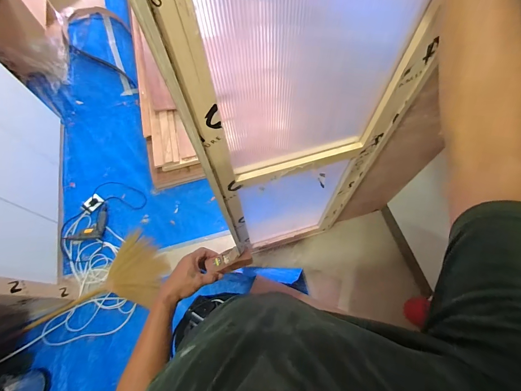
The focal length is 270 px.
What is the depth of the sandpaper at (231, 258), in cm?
64.5
